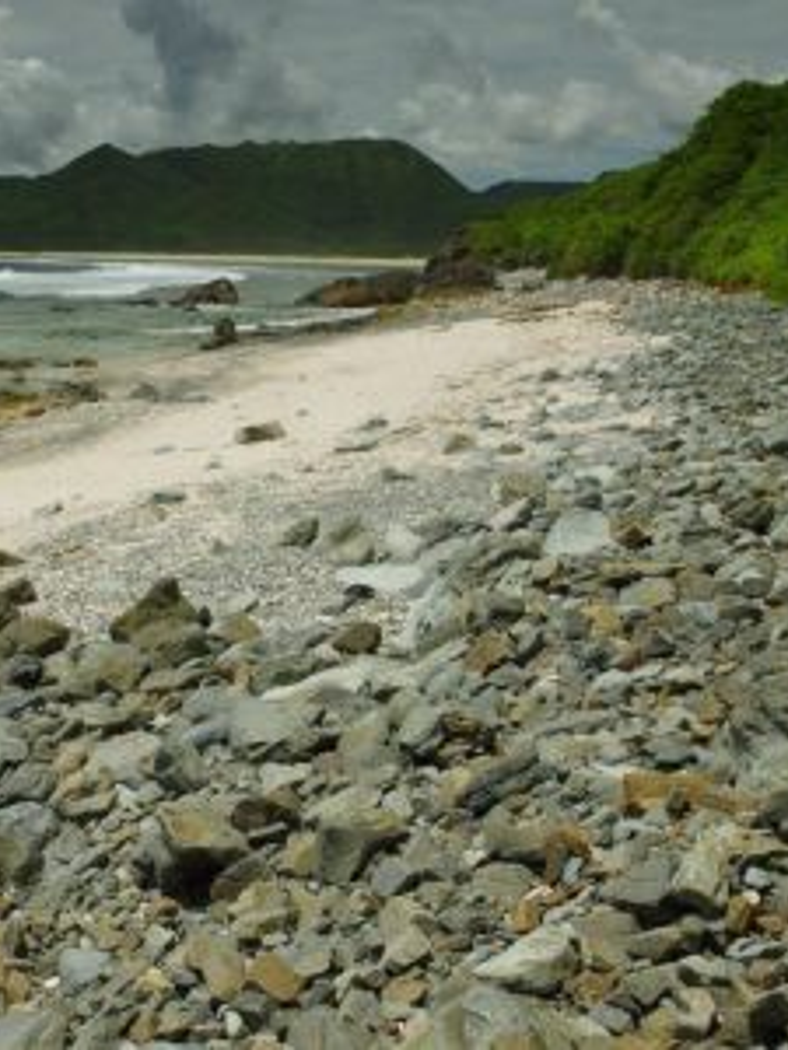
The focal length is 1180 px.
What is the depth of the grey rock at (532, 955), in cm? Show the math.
Edge pixels: (484, 981), (571, 927)
True size ≈ 32.9 cm
Size in pixels = √((571 - 484)² + (981 - 927)²) = 102 px
Depth = focal length × true size / size in pixels = 1180 × 32.9 / 102 = 380.6 cm
